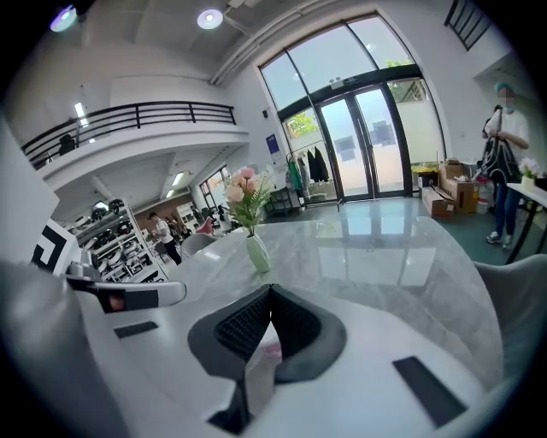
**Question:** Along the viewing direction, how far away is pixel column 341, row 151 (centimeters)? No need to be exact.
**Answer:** Approx. 250 centimeters.

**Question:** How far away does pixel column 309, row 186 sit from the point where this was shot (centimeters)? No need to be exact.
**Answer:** Approx. 298 centimeters.

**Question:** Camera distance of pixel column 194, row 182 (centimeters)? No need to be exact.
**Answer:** Approx. 499 centimeters.

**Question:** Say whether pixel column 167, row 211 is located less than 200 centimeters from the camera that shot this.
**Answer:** No.

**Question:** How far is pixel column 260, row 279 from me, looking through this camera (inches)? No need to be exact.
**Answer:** Approx. 15 inches.

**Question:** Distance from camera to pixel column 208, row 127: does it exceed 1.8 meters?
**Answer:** Yes.

